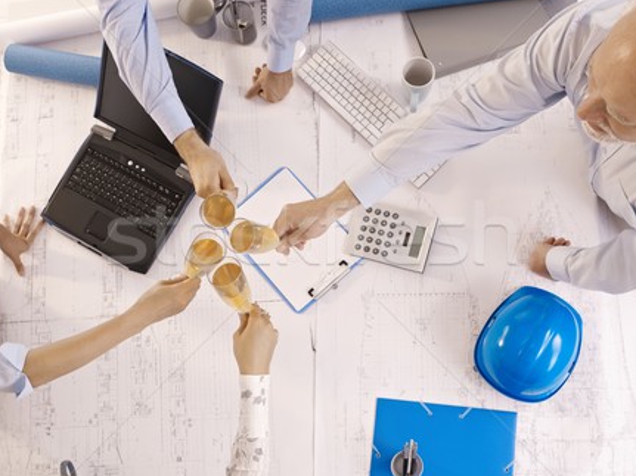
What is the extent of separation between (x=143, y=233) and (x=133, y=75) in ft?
0.98

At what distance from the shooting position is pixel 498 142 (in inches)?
51.8

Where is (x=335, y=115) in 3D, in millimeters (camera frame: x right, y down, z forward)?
(36, -251, 1354)

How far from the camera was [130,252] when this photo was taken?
4.24 feet

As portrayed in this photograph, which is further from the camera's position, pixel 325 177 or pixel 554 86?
pixel 325 177

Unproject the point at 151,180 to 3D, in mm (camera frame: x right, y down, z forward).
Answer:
(-328, -113, 1298)

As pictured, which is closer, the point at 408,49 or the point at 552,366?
the point at 552,366

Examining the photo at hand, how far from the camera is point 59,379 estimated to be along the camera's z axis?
50.4 inches

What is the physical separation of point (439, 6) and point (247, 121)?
0.46 metres

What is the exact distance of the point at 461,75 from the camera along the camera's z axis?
1351mm

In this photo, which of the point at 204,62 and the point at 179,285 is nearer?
the point at 179,285

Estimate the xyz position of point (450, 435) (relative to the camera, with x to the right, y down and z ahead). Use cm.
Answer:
(24, 36, 121)

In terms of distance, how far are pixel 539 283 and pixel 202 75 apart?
76 centimetres

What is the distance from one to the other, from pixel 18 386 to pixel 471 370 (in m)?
0.81

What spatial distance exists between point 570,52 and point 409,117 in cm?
29

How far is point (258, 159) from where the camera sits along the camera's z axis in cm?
135

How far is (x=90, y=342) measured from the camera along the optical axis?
1.16 metres

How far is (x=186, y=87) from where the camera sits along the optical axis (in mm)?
1297

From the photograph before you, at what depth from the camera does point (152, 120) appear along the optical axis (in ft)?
4.20

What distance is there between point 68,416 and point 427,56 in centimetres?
101

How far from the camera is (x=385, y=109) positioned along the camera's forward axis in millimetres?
1332
